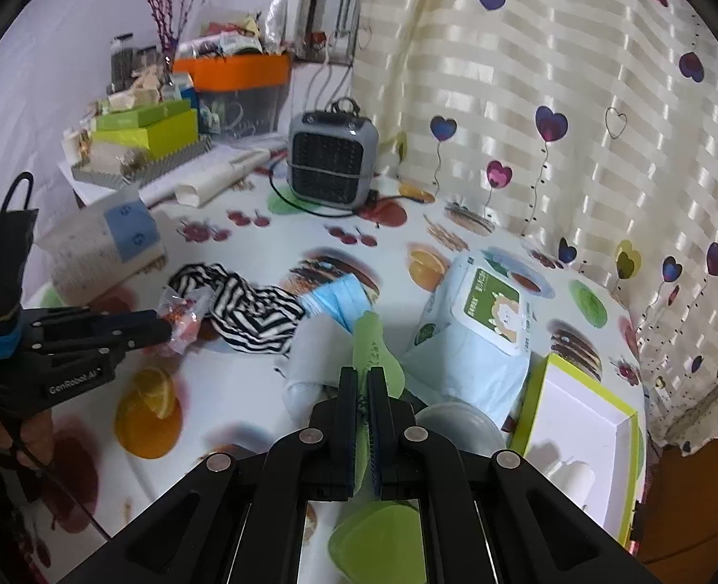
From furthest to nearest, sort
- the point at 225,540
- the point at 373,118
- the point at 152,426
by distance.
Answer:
the point at 373,118 → the point at 152,426 → the point at 225,540

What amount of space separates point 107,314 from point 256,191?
0.310 metres

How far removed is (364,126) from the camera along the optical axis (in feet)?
1.055

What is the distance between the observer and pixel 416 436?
73 mm

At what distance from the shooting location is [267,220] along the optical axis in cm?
36.8

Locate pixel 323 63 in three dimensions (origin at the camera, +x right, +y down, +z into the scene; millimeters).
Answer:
(-79, -518, 525)

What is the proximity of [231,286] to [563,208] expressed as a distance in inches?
21.20

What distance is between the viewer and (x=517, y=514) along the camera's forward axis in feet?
0.133

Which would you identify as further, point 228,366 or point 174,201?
point 174,201

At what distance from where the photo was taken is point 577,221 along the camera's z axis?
420mm

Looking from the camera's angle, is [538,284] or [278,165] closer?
[538,284]

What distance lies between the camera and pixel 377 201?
0.452 m

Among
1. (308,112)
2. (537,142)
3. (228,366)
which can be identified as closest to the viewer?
(228,366)

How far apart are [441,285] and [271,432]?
0.193 metres

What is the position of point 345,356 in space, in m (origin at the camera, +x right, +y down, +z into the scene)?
(-0.009, 0.041, 0.186)

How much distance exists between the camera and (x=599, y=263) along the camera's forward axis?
43.6cm

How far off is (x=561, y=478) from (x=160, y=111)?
2.598ft

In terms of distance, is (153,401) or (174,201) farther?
(174,201)

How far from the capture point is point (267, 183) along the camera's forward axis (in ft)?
1.463

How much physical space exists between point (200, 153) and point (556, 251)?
2.454 feet

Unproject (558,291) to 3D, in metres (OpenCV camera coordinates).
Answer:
(0.302, -0.004, 0.377)

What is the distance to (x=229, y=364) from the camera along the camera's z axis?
221mm

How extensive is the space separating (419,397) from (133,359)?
24.2 centimetres
